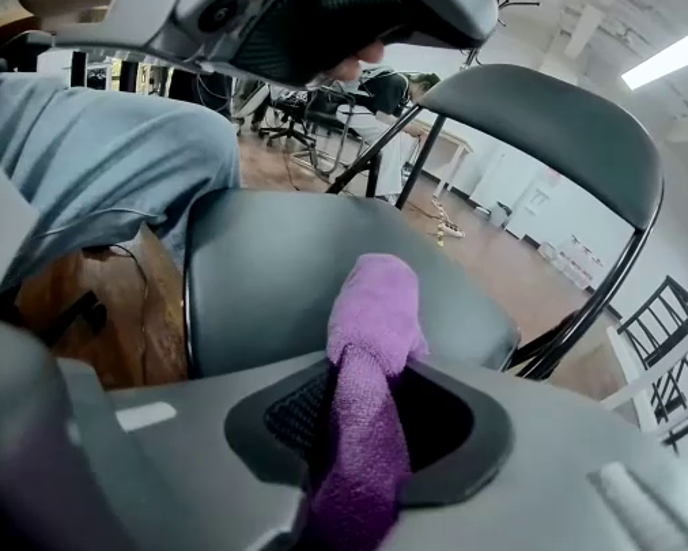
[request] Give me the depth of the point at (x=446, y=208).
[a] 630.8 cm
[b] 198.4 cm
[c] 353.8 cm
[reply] b
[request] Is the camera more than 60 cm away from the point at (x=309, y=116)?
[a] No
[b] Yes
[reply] b
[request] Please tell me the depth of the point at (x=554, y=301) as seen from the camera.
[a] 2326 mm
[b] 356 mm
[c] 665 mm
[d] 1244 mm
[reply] d
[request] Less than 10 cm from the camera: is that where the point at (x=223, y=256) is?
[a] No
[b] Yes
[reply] a
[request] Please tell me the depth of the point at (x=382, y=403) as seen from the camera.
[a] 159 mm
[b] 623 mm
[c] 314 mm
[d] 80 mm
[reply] d
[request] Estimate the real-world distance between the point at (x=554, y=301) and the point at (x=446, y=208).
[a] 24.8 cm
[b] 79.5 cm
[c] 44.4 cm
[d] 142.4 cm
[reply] d
